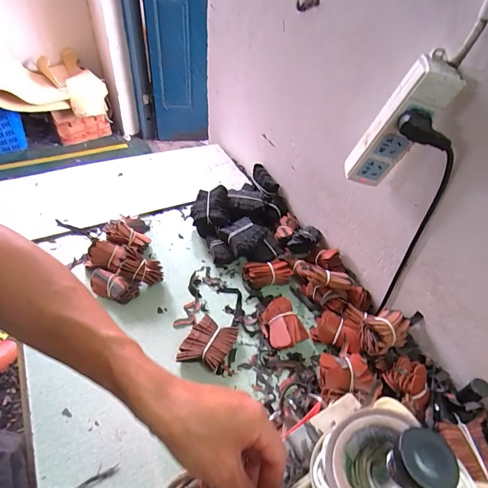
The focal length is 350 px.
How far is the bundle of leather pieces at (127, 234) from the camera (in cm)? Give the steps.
Endpoints: (107, 223), (145, 250)
Physical size ≈ 8.7 cm
Apparent size = √((145 - 107)² + (250 - 223)²) = 47 px
Distance from the camera = focal length · physical size / apparent size = 350 · 8.7 / 47 = 64.8 cm
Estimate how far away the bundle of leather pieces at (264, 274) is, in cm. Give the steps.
Endpoints: (242, 276), (292, 271)
Physical size ≈ 9.5 cm
Apparent size = √((292 - 242)² + (276 - 271)²) = 50 px
Distance from the camera = focal length · physical size / apparent size = 350 · 9.5 / 50 = 66.5 cm
